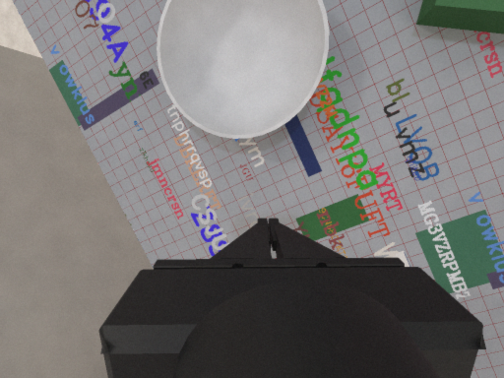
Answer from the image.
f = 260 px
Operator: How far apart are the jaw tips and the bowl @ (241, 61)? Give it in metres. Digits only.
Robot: 0.159
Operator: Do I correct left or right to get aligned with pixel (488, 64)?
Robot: right
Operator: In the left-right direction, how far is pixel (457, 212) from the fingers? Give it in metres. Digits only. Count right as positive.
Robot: +0.175
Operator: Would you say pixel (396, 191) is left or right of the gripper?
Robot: right
